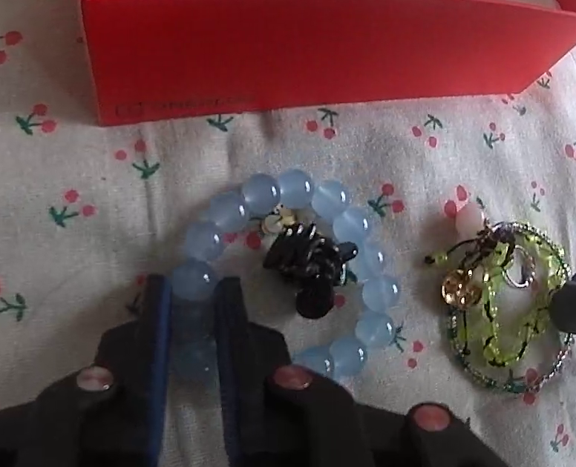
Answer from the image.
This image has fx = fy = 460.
the surface at <248, 388> compared to the surface at <101, 123>, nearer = the surface at <248, 388>
the surface at <328, 34> compared to the surface at <537, 362>, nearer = the surface at <328, 34>
camera range to the surface at <244, 47> = 4 inches
direct distance the surface at <537, 362>–the surface at <248, 388> = 5 inches
estimated depth of the surface at <113, 210> = 5 inches
the surface at <101, 123> → the surface at <328, 34> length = 3 inches
lens-to-surface at <365, 22> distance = 4 inches
